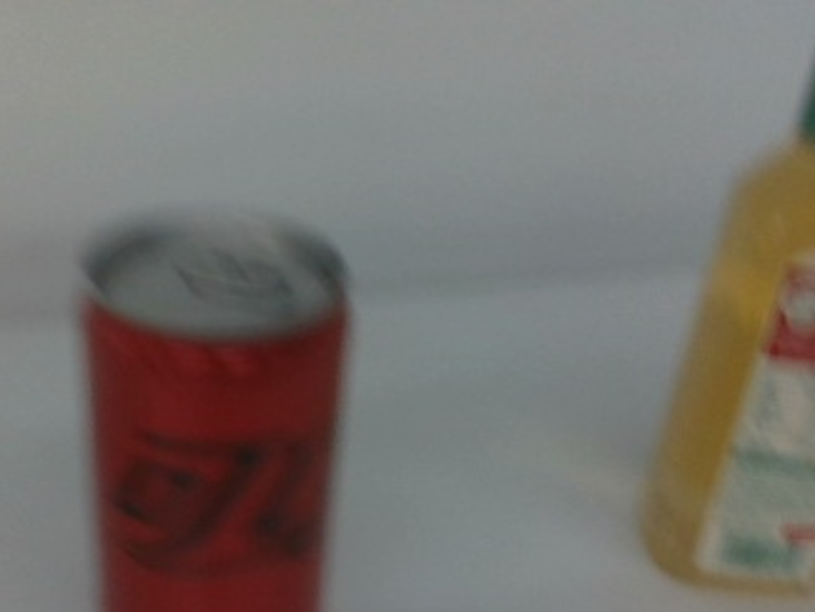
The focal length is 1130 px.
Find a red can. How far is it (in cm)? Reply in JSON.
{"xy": [214, 312], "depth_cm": 21.3}
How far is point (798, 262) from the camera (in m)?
0.308
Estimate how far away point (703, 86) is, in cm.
59.4
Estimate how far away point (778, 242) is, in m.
0.310
